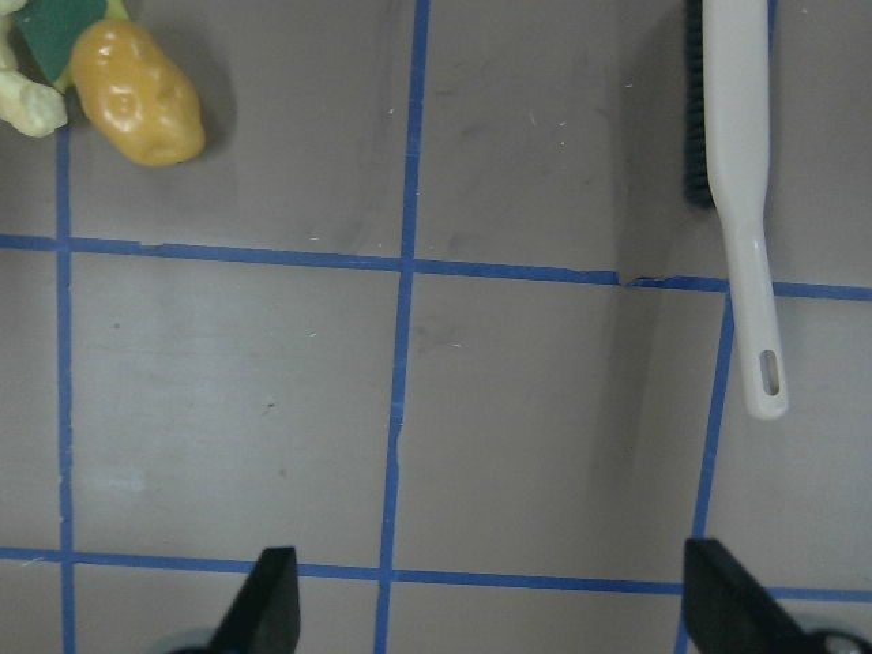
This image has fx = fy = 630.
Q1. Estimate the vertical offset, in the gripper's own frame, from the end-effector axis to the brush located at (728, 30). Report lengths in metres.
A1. up by 0.215 m

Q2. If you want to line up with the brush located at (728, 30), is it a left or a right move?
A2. right

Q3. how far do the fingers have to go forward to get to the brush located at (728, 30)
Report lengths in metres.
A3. 0.248 m

